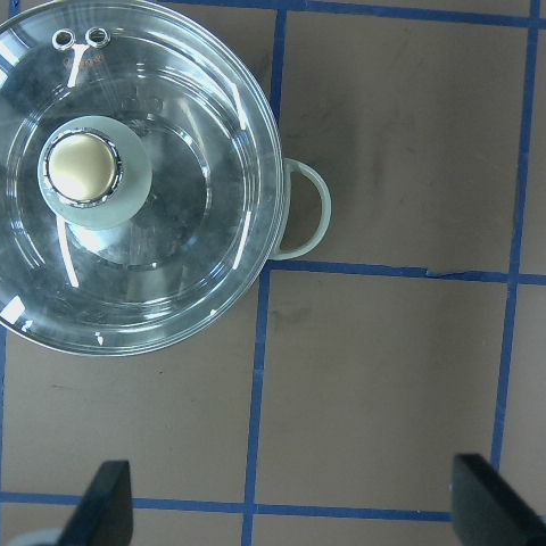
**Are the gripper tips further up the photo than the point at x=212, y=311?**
no

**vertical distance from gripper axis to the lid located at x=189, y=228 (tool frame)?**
69 mm up

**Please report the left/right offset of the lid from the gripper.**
64 mm left

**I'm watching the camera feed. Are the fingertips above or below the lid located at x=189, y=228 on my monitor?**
below

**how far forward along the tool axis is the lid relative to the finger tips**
298 mm

